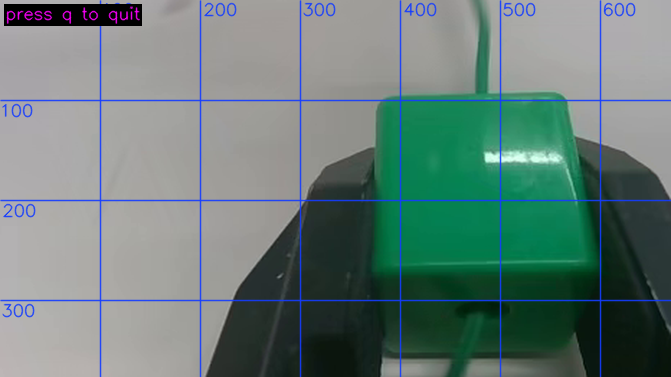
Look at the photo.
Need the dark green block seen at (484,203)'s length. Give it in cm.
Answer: Probably 3.9 cm.
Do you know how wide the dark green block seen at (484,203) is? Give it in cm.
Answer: Around 2.7 cm, I'd say.
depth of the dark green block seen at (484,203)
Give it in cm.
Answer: Approximately 7.4 cm.
